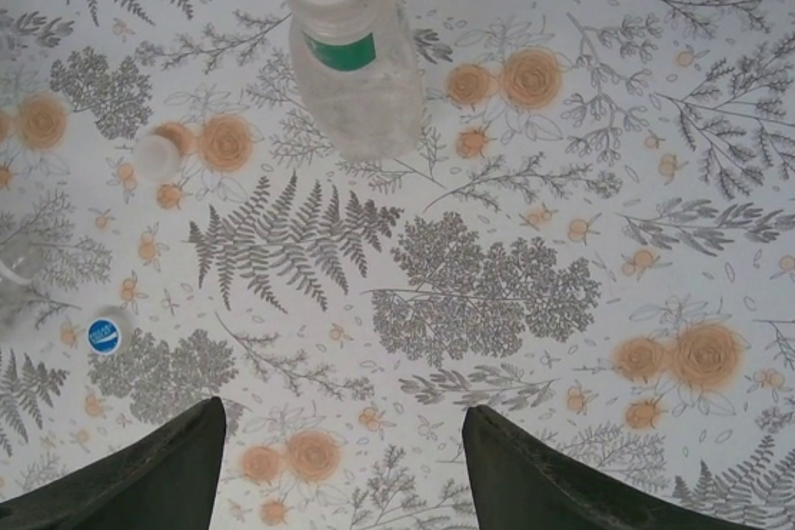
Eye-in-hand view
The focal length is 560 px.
**Question:** To widen the gap between the green label near [343, 57] and the white cap near [156, 157] by moving only the white cap near [156, 157], should it be shoved right or left in the image?
**Answer:** Left.

**Question:** A list of the two items meant to run from right to left was accidentally written left to right. Which item heads that mistaken list, the white cap near [156, 157] or the green label near [343, 57]?
**Answer:** The white cap.

**Question:** If the camera focused exactly on the white cap near [156, 157], would the green label near [343, 57] be blurred because it lies behind the focus or in front of the focus?
**Answer:** In front of the focus.

**Question:** If the white cap near [156, 157] and the green label near [343, 57] swapped places, would the white cap near [156, 157] end up farther from the camera than it is now?
**Answer:** No.

